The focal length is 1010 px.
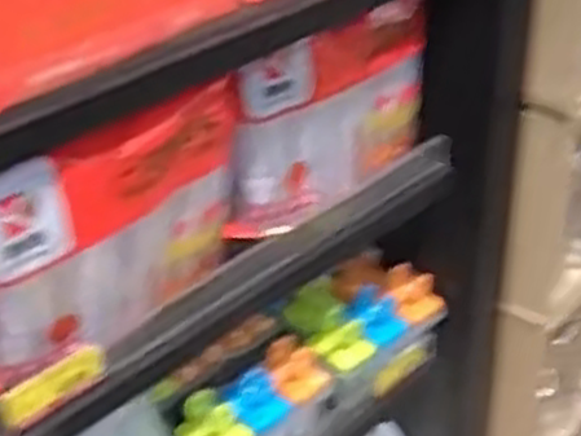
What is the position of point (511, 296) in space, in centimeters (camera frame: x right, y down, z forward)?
(30.1, 10.7, 136.8)

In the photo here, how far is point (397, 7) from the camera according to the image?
1.134 metres

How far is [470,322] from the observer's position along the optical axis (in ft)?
4.568

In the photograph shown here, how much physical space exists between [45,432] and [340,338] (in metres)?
0.470

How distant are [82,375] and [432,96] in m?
0.526

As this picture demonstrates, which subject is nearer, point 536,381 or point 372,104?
point 372,104

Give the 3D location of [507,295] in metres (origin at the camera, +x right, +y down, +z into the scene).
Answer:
(0.296, 0.106, 1.368)

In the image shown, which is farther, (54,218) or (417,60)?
(417,60)

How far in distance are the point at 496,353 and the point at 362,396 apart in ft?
0.834

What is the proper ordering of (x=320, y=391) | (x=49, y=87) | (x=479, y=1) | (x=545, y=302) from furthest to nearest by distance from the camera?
(x=545, y=302), (x=320, y=391), (x=479, y=1), (x=49, y=87)

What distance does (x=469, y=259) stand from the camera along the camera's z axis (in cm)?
135.3

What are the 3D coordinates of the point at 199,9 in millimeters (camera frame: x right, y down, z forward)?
(-78, -179, 877)

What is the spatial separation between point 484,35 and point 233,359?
501 millimetres

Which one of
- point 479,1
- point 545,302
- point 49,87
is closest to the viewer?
point 49,87

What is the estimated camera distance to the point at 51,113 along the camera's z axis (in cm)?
77.0

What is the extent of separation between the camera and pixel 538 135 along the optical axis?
1.246 meters

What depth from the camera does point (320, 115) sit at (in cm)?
110.4

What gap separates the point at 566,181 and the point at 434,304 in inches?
9.41

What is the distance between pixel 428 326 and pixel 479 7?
0.437 m

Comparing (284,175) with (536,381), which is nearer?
(284,175)

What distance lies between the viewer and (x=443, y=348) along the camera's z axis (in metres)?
1.426

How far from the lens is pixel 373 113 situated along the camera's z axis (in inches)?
45.09

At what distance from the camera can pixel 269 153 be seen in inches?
42.29
